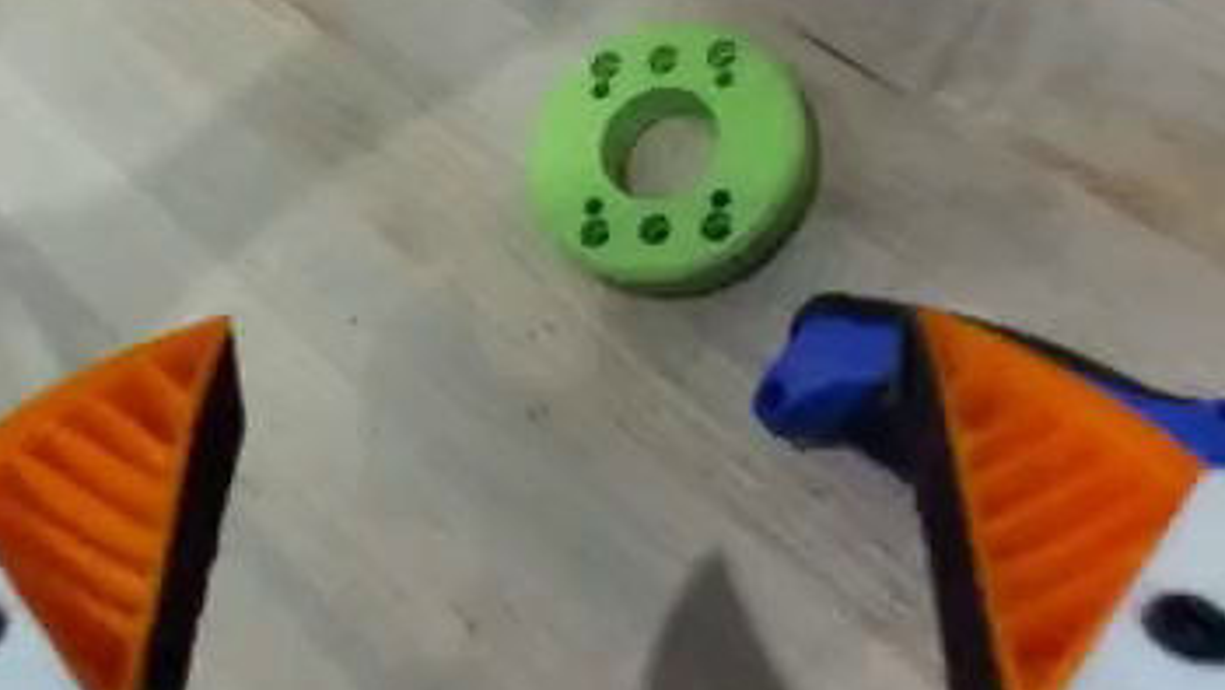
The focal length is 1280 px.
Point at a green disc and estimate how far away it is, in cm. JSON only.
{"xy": [677, 243], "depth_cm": 38.3}
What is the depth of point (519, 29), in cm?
45.3
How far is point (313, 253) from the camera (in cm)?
45.5
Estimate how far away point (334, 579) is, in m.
0.412
